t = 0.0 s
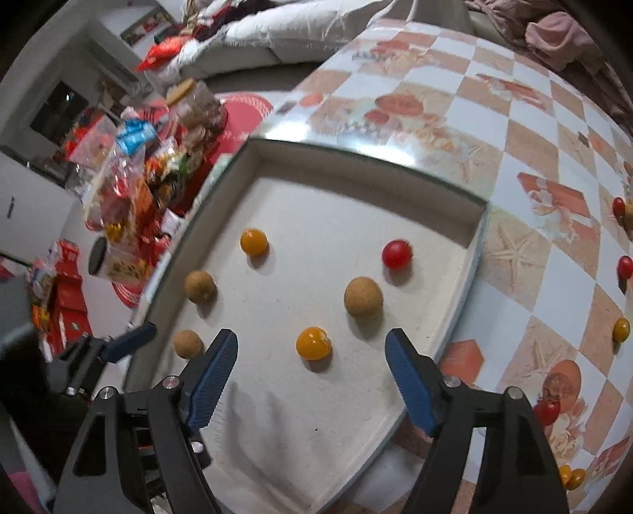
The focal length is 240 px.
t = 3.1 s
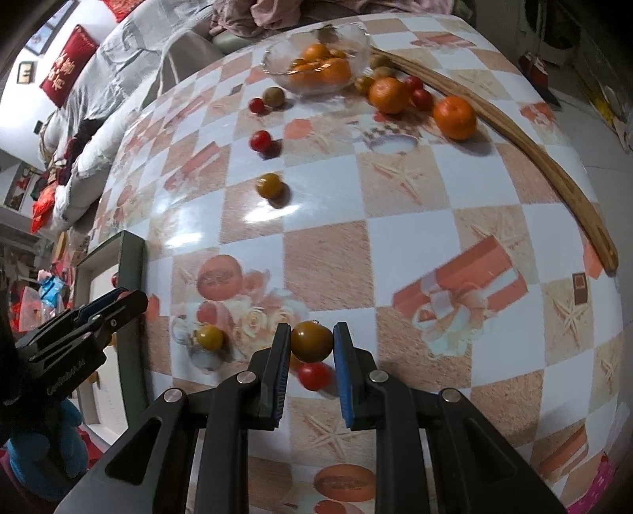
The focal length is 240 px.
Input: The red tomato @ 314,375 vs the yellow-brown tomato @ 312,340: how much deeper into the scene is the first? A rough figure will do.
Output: About 32 mm.
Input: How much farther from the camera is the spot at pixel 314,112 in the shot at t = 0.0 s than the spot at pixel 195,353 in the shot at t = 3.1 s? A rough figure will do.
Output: 32 mm.
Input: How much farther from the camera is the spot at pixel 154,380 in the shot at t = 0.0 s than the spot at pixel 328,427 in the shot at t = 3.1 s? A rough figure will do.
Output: 52 mm.
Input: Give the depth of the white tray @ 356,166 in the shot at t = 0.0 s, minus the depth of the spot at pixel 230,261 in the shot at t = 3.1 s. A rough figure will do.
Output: -37 mm.
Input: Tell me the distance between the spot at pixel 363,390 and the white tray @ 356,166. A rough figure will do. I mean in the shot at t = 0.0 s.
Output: About 158 mm.
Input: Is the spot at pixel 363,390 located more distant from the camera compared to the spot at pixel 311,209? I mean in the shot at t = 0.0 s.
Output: No.
